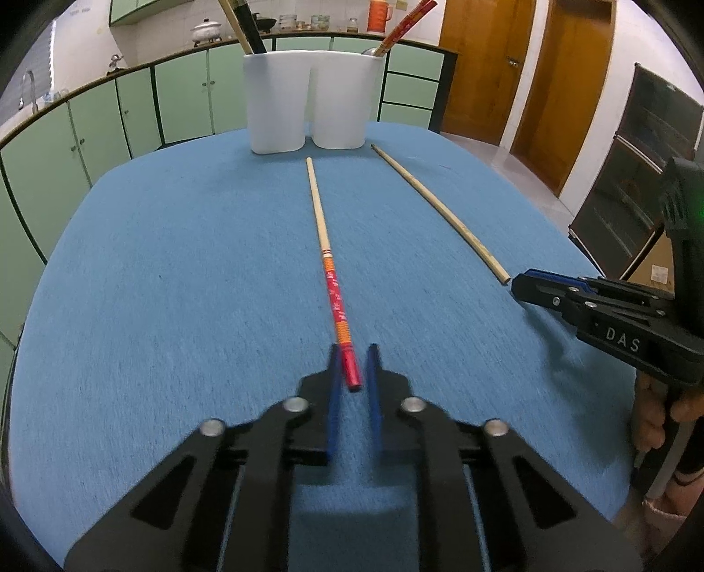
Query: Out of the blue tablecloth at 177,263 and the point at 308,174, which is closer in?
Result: the blue tablecloth at 177,263
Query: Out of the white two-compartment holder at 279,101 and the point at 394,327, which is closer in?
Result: the point at 394,327
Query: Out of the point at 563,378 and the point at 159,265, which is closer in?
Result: the point at 563,378
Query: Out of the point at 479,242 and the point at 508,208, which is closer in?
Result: the point at 479,242
